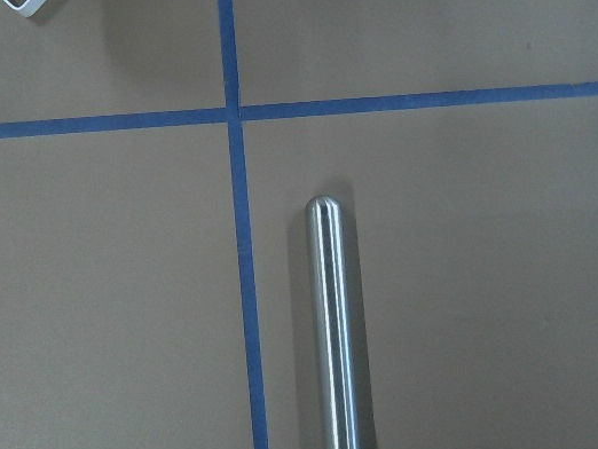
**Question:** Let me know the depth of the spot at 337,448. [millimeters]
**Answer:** 358 mm

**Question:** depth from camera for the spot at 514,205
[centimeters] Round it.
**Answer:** 37 cm

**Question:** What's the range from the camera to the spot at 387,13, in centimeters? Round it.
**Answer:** 36 cm

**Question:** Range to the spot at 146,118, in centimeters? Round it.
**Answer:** 35 cm

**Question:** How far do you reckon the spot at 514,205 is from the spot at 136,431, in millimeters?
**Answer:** 301 mm

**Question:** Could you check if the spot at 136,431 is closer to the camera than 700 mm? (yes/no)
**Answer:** yes

